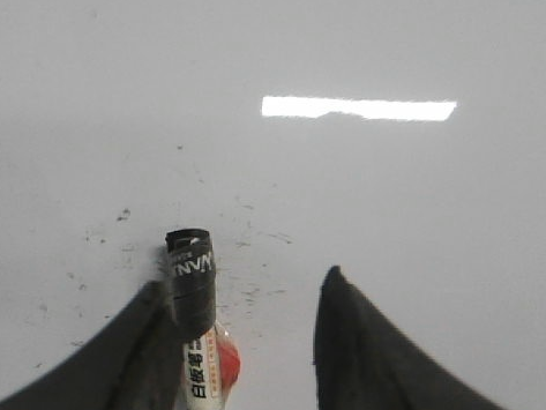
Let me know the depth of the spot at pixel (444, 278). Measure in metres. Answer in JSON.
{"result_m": 0.281}
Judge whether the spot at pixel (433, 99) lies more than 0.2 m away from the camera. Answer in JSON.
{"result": true}
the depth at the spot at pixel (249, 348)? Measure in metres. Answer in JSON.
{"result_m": 0.278}
